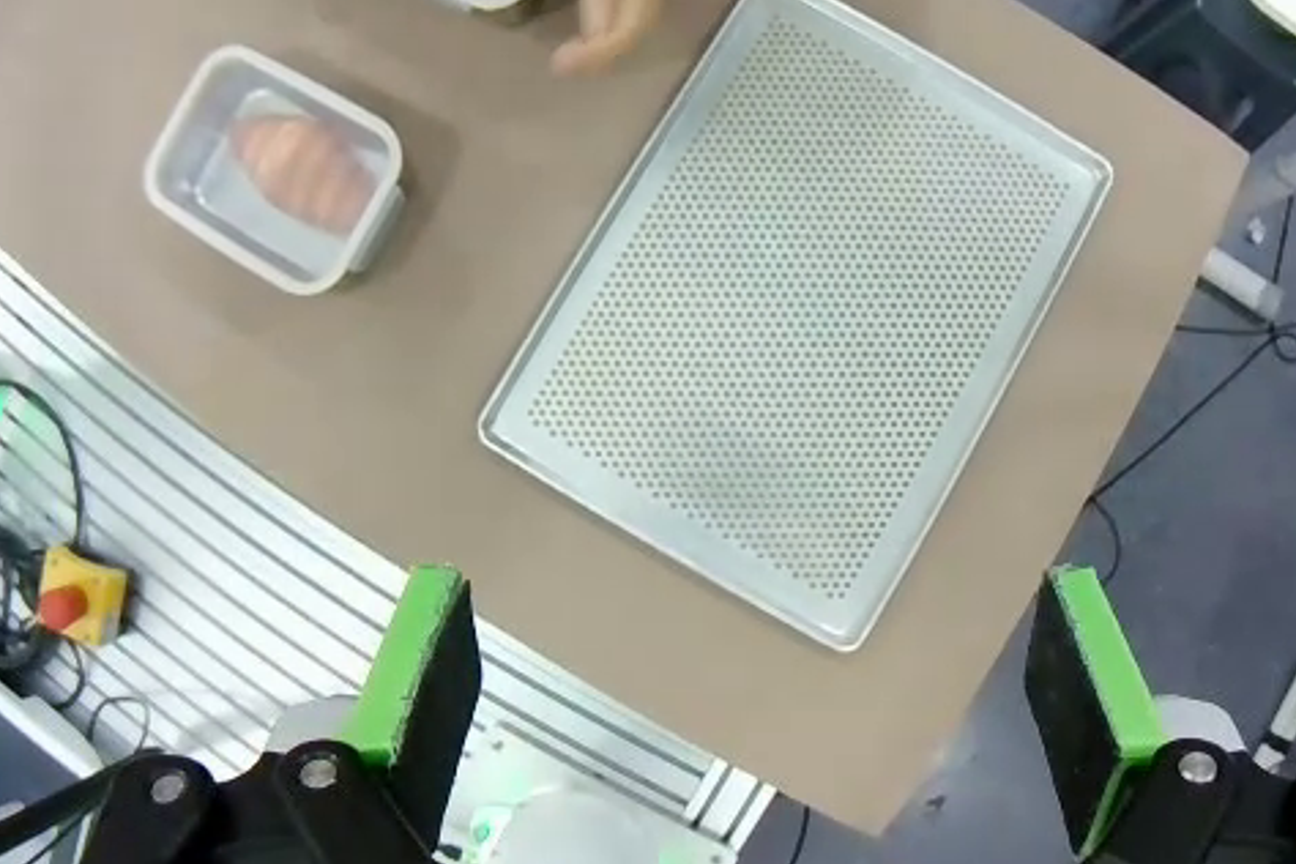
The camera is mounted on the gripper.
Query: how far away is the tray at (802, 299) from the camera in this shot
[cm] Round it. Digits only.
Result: 69
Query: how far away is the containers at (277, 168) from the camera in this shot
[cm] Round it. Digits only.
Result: 65
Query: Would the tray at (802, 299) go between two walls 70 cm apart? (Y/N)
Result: Y.
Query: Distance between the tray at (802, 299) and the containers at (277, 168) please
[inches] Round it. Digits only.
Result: 15
